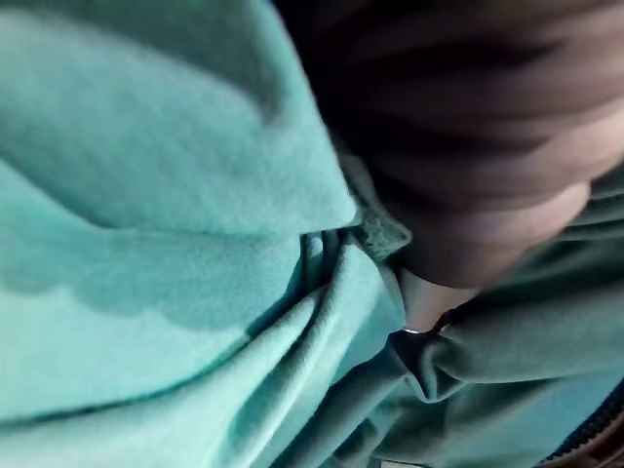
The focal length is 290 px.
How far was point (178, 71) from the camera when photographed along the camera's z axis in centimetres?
4.4

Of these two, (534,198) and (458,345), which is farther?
(458,345)

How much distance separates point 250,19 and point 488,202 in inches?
2.01

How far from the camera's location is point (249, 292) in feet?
0.20

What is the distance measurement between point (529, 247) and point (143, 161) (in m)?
0.08

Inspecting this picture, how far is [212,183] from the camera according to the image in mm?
52

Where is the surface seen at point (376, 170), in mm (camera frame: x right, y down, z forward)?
(12, -16, 65)

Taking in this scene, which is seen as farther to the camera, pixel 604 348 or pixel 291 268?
pixel 604 348

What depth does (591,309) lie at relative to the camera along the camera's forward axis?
0.281ft

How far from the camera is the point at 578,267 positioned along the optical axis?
0.09 metres

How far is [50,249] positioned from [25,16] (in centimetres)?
2.9

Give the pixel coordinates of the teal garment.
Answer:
[176, 253]

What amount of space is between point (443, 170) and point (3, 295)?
0.07 m

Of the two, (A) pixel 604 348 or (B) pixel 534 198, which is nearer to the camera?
(B) pixel 534 198

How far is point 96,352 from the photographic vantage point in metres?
0.05

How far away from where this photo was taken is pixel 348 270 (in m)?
0.07

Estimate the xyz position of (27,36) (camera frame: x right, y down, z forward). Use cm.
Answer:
(-3.5, -2.5, 3.4)

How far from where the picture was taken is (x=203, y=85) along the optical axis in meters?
0.04
